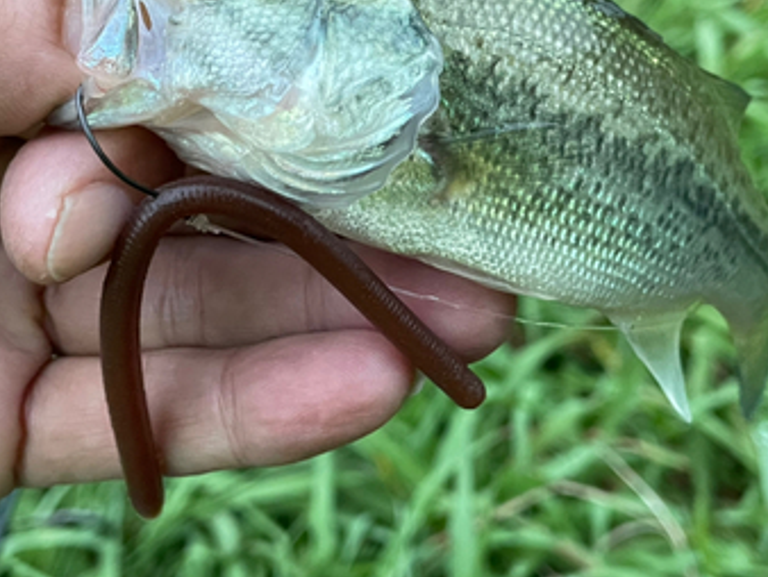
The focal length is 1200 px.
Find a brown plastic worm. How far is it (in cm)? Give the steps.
Pixel: (291, 237)
Opposite edges: (101, 328), (387, 287)
Size in pixels = √((387 - 101)² + (328 - 287)²) = 289 px
Real size ≈ 4.5 cm
Distance from the camera = focal length × real size / size in pixels = 1200 × 4.5 / 289 = 18.7 cm
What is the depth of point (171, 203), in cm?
17.9
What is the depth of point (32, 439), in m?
0.210
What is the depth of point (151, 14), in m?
0.178
